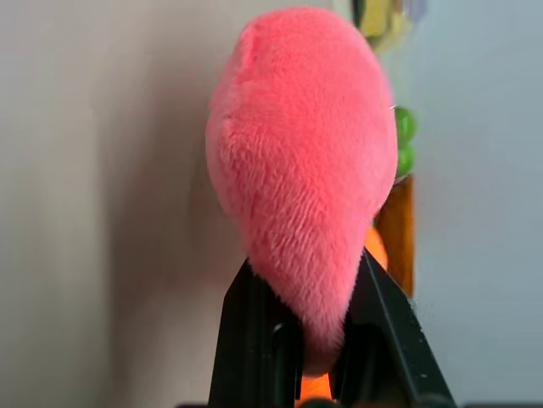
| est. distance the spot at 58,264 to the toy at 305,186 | 6.7 centimetres |
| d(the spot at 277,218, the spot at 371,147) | 2.7 centimetres |
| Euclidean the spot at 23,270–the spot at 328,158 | 7.5 centimetres |
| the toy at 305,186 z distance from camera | 5.8 centimetres |
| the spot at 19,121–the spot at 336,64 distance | 7.5 centimetres |
